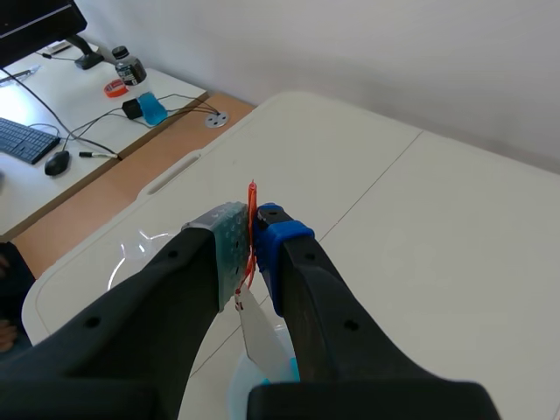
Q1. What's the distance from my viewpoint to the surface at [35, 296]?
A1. It's 444 millimetres away.

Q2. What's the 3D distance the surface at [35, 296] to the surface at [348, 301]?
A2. About 514 millimetres, straight-line.

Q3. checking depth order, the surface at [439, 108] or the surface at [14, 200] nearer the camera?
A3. The surface at [439, 108], I think.

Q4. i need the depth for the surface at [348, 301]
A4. Its depth is about 72 millimetres.

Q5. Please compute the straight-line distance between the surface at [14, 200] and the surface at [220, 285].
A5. It's about 1093 millimetres.

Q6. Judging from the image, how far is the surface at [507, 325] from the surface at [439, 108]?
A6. Approximately 423 millimetres.

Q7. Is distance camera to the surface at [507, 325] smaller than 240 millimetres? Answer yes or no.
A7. No

